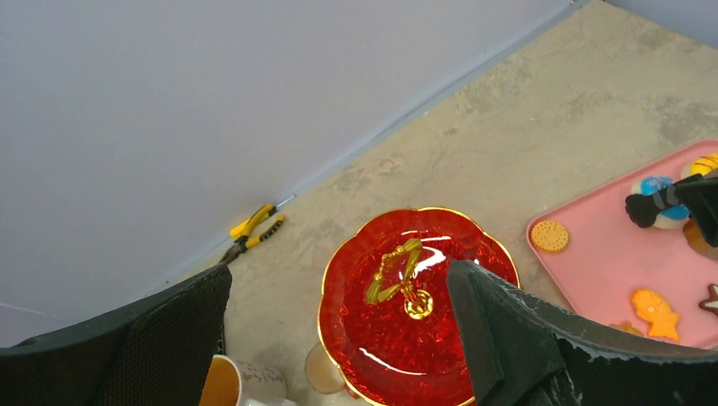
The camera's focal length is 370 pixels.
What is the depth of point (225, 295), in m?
0.140
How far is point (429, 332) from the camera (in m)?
0.284
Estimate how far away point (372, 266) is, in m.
0.309
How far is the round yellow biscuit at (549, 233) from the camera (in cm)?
53.2
